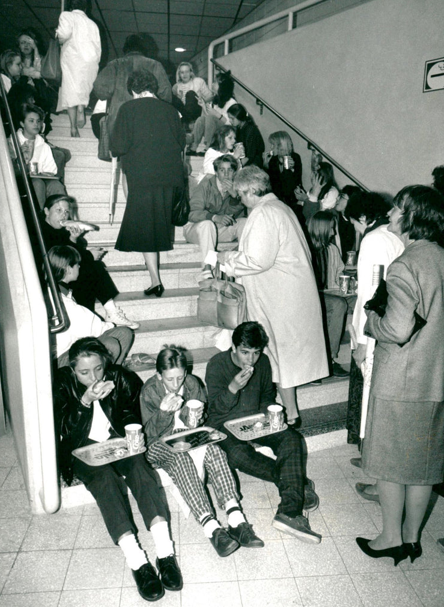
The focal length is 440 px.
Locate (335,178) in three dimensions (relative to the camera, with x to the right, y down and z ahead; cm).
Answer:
(137, -151, 535)

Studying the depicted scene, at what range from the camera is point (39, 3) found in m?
4.42

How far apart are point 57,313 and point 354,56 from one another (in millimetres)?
4032

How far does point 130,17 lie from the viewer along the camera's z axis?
163 inches

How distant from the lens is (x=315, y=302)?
290cm

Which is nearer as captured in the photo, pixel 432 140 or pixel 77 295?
pixel 77 295

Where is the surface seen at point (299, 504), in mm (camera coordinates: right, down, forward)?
(434, 1130, 2467)

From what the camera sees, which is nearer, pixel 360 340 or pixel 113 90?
pixel 360 340

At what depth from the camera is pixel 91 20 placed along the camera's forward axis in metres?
4.53

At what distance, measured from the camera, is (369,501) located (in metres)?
2.75

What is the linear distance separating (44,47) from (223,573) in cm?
604

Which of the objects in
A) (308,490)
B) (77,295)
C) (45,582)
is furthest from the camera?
(77,295)

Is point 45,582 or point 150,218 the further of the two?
point 150,218

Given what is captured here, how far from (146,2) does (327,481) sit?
354 centimetres

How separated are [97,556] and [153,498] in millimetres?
394

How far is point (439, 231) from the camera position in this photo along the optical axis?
2044mm

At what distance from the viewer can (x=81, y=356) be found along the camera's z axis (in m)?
2.49

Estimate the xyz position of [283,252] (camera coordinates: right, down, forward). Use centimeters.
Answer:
(38, -32, 277)

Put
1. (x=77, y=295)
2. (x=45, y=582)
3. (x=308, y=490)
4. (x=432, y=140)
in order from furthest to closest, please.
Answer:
(x=432, y=140), (x=77, y=295), (x=308, y=490), (x=45, y=582)

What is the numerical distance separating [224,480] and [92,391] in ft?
2.99

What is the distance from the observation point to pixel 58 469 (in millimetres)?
2464

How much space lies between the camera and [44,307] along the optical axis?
7.25ft

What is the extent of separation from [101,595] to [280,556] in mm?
903
